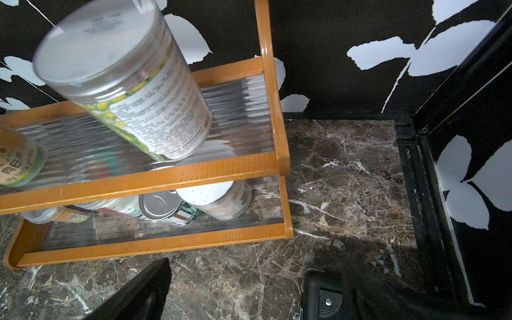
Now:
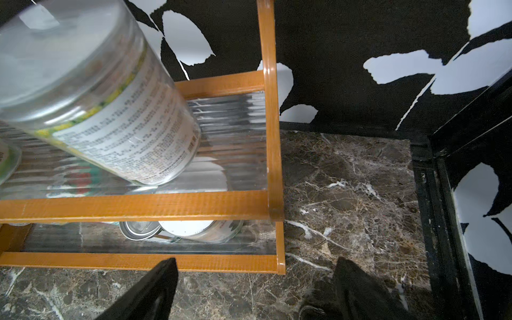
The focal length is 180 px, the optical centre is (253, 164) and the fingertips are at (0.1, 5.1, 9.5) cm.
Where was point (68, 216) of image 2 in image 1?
[103, 193]
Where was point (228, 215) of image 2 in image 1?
[244, 173]
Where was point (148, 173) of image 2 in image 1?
[174, 146]
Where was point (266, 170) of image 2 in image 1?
[273, 138]
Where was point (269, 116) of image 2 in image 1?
[270, 91]
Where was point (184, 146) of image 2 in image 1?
[202, 122]
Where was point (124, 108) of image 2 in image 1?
[161, 83]
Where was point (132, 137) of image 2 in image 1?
[165, 110]
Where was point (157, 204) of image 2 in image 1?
[181, 173]
